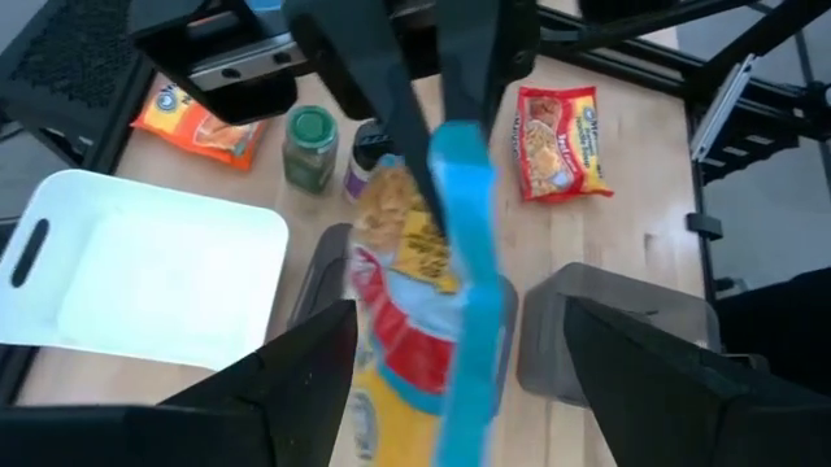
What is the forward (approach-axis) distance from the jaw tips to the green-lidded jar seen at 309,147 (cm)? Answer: 27.4 centimetres ahead.
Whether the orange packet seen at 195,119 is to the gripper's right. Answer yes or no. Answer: no
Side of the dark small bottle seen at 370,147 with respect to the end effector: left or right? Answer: The dark small bottle seen at 370,147? left.
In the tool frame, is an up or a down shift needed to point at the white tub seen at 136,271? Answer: Go down.
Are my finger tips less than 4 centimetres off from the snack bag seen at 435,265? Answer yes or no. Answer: yes
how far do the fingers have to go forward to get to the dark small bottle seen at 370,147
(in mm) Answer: 285 millimetres or so.
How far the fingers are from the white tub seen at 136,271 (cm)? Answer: Around 39.1 centimetres, I'd say.
